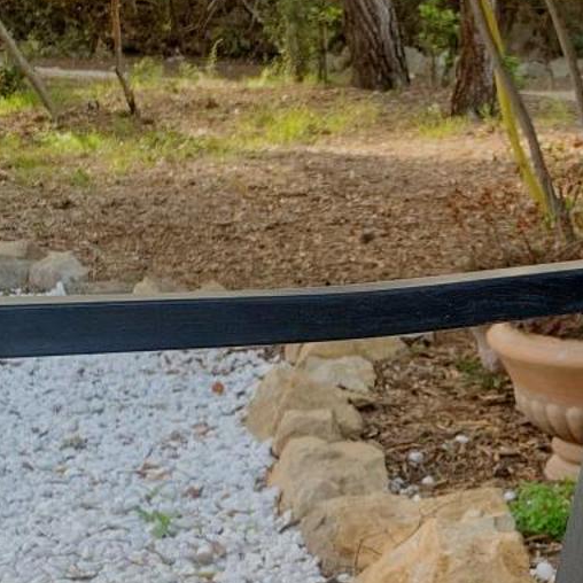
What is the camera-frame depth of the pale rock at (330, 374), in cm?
387.9
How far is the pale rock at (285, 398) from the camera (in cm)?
377.9
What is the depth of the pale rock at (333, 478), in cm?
319.5
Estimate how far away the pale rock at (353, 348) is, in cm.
416.8
